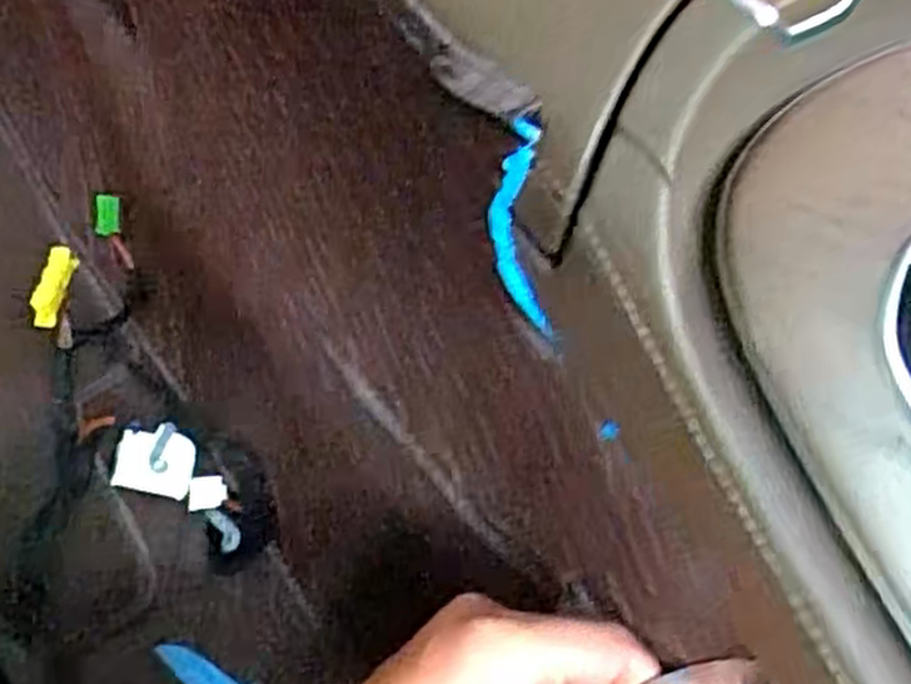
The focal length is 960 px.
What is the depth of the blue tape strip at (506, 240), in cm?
29.2
